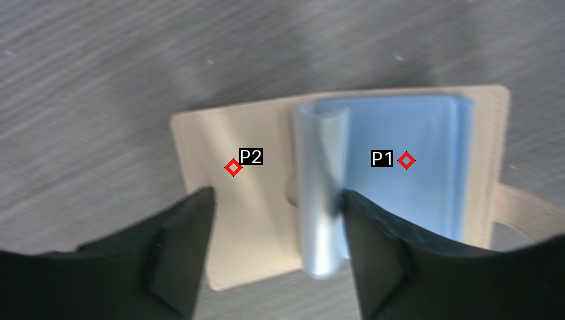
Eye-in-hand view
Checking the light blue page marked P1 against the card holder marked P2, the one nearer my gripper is the card holder.
